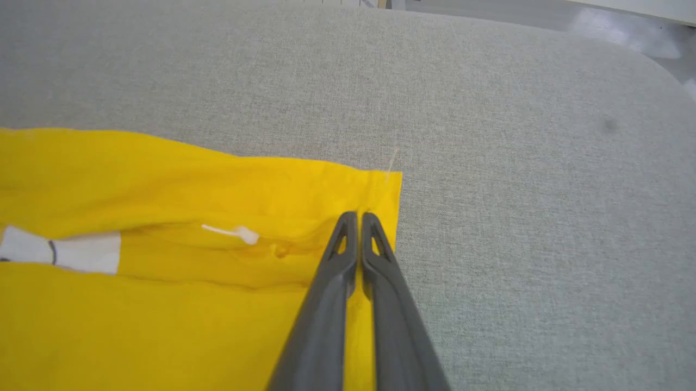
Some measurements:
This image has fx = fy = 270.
Of the point at <459, 160> and the fabric at <162, 326>, which is a longer way from the camera?
As for the point at <459, 160> and the fabric at <162, 326>, the farther away is the point at <459, 160>.
which is deeper the point at <70, 306> or the point at <428, 106>
Between the point at <70, 306> and the point at <428, 106>, the greater distance from the camera belongs to the point at <428, 106>.
Depth estimate for the point at <283, 48>, please. Answer in meters.
The scene depth at the point at <283, 48> is 0.217 m.
Depth check: is the point at <316, 100> in front of the point at <516, 277> from the camera's point of view? (Y/N)
N.
What distance separates the point at <623, 245> from the camera, in meters?
The distance from the camera to the point at <623, 245> is 0.159 m.
